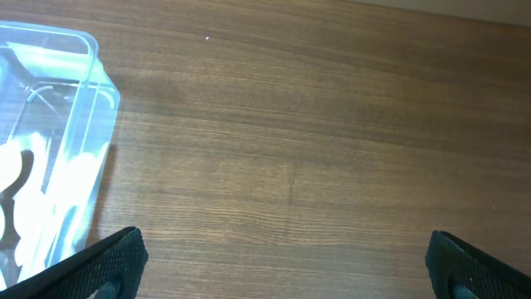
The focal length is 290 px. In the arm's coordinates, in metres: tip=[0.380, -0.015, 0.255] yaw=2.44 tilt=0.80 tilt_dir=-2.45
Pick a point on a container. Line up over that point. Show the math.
Container: pixel (58, 92)
Spot straight below the gripper: (244, 244)
Error right in the picture: about -0.242 m
Error up in the picture: about 0.176 m
Picture right, in the arm's axes = (cos(yaw), sin(yaw)) = (cos(2.44), sin(2.44)) = (-0.764, 0.645)
Picture up, in the arm's axes = (-sin(yaw), cos(yaw)) = (-0.645, -0.764)
Move = error right * picture right + error up * picture up = -0.242 * (-0.764, 0.645) + 0.176 * (-0.645, -0.764) = (0.071, -0.291) m
Goal = tip + move = (0.380, -0.015) + (0.071, -0.291) = (0.451, -0.306) m
Length of the move = sqrt(0.071^2 + (-0.291)^2) = 0.300 m
Lined up to begin with (within 0.02 m)? 0.300 >= 0.02, so no
